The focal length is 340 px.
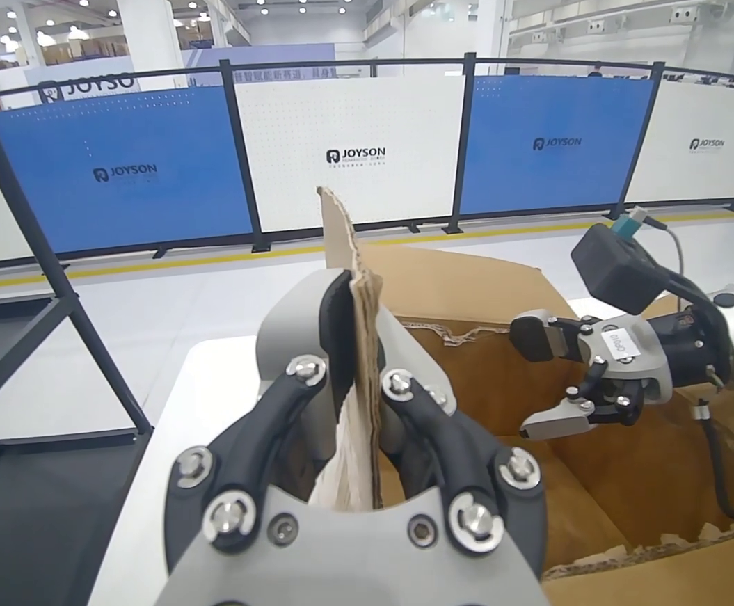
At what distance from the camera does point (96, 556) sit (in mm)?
484

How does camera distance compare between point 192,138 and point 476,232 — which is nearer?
point 192,138

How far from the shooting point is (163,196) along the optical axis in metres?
2.109

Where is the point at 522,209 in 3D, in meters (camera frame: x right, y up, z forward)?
(1.220, 0.737, 2.624)

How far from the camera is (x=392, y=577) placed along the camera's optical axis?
2.15 inches

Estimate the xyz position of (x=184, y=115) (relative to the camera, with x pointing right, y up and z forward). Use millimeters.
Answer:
(-1106, 1137, 1904)

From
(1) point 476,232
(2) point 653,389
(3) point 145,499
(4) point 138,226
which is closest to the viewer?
(2) point 653,389

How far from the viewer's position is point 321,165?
2.222 metres

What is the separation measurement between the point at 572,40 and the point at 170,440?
575.4 cm

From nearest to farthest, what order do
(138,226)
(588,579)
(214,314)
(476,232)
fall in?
(588,579)
(214,314)
(138,226)
(476,232)

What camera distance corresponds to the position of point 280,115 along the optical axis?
79.50 inches

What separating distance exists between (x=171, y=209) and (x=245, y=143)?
0.680m

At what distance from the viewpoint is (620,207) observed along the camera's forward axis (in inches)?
107.11

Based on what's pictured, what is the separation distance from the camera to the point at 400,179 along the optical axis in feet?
7.725

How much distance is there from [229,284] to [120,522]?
5.903 ft

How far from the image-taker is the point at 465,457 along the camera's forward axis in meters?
0.070

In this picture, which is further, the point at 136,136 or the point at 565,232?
the point at 565,232

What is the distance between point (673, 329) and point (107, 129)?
102.56 inches

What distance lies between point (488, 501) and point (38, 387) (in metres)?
1.933

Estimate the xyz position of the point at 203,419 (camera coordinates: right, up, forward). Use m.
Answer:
(-0.240, -0.173, 0.475)

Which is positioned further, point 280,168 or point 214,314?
point 280,168

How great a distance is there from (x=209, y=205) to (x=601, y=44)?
5170 millimetres

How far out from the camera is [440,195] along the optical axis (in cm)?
246.3
